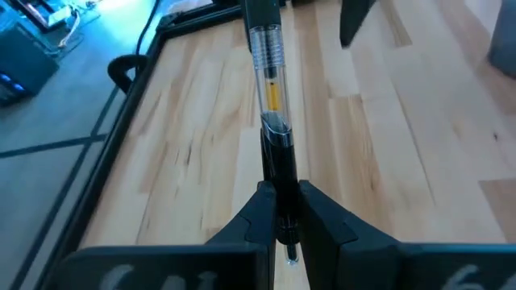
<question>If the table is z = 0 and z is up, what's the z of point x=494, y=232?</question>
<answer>Its height is 0.00 meters.</answer>
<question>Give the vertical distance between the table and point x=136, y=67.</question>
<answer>Its height is 0.02 meters.</answer>
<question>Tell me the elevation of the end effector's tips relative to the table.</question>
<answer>The tips are 0.18 meters up.</answer>
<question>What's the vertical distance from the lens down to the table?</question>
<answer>It's 0.28 meters up.</answer>
